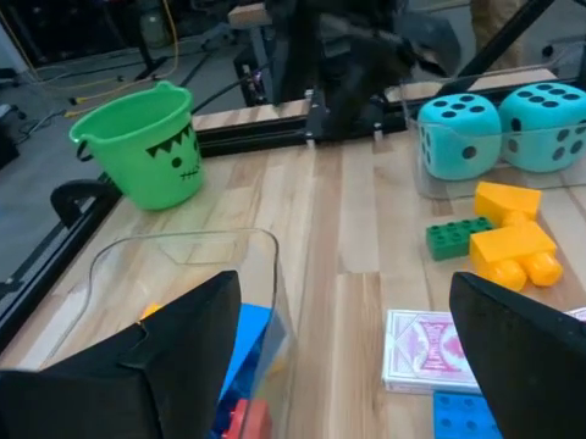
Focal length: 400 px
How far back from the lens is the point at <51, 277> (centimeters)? about 50.7 centimeters
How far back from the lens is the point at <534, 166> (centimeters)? about 41.9 centimeters
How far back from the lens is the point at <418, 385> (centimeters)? about 28.7 centimeters
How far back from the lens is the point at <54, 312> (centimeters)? about 46.5 centimeters
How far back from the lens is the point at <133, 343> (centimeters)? about 6.7 centimeters
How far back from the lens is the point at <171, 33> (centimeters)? about 441.7 centimeters
